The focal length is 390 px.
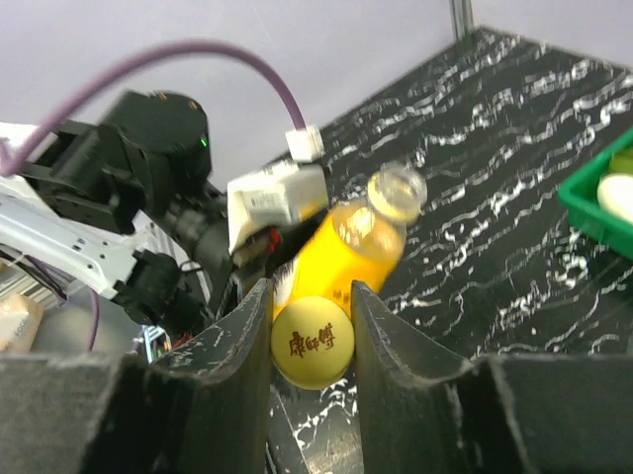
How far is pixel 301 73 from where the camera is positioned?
76.5 centimetres

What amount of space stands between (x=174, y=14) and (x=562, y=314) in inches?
27.70

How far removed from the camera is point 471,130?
64.0 cm

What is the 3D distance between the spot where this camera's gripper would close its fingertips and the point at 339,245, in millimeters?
73

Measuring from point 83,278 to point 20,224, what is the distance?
3.57 inches

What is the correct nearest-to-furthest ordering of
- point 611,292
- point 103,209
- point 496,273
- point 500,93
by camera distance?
point 103,209 < point 611,292 < point 496,273 < point 500,93

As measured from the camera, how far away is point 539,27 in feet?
2.284

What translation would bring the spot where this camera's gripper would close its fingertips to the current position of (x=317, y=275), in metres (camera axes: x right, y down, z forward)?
(0.000, 0.001, 0.084)

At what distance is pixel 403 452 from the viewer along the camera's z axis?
0.218ft

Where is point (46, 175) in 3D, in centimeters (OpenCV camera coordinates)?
(-20.9, -5.1, 29.3)

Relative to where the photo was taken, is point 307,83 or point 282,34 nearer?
point 282,34

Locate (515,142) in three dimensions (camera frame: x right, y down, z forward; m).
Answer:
(0.299, -0.151, 0.588)

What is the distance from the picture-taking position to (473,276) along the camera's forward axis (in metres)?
0.483

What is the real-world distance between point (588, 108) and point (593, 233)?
25.1 cm

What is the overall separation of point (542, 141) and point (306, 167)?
0.480m

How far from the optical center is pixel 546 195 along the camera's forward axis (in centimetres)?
51.4

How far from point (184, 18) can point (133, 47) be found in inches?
3.84

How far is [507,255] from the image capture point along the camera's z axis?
19.03 inches

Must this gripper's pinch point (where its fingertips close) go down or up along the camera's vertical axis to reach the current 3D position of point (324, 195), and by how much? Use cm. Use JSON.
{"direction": "up", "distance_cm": 4.9}

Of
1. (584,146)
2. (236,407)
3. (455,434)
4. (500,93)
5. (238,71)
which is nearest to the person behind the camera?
(455,434)

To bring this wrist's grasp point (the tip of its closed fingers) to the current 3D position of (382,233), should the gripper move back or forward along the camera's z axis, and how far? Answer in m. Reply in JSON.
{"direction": "forward", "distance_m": 0.061}

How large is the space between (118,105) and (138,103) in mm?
13

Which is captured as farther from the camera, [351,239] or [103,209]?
[103,209]

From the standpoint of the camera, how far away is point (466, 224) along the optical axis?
534 millimetres

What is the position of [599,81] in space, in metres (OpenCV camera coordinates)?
(0.437, -0.250, 0.599)

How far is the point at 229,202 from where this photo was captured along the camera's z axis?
0.240 meters

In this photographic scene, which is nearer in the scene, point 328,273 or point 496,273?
point 328,273
